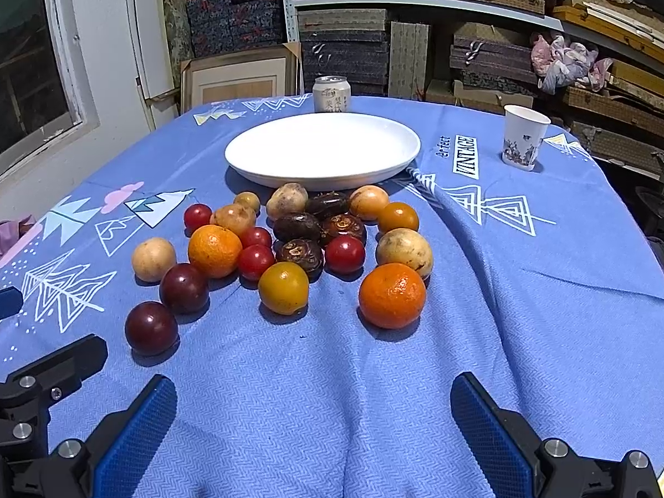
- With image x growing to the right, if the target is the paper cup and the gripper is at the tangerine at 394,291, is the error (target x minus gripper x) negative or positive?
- positive
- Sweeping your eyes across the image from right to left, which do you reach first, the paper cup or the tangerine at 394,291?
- the paper cup
